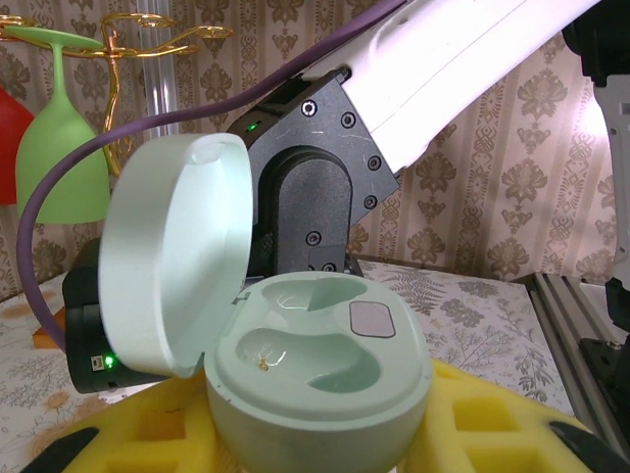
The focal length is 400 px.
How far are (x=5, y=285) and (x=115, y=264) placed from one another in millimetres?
643

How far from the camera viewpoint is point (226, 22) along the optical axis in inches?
28.18

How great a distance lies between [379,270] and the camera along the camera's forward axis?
68.1cm

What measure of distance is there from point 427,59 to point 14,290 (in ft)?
2.131

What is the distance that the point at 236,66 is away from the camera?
0.736 metres

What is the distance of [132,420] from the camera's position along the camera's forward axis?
6.8 cm

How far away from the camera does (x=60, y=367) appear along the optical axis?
1.386 feet

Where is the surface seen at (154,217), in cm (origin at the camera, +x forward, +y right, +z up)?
(6.8, -2.8, 0.3)

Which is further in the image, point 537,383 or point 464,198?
point 464,198

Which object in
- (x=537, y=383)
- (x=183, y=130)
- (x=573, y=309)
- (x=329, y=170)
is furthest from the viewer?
(x=183, y=130)

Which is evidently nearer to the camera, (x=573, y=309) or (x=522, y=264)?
(x=573, y=309)

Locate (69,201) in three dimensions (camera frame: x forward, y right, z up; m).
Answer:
(0.372, -0.231, 0.033)

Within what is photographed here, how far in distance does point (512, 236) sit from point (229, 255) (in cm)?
67.6

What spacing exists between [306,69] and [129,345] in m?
0.157

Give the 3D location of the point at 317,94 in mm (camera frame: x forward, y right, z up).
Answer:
(156, 1, 56)

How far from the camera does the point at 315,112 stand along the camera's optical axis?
157 mm

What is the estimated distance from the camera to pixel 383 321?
0.084 m

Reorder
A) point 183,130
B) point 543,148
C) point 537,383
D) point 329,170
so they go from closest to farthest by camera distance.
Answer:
point 329,170
point 537,383
point 543,148
point 183,130

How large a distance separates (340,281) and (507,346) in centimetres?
46.5

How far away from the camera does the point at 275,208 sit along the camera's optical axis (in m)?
0.155

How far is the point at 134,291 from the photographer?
0.066 meters

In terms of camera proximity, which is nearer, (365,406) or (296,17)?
(365,406)

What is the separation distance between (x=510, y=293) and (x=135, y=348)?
642mm
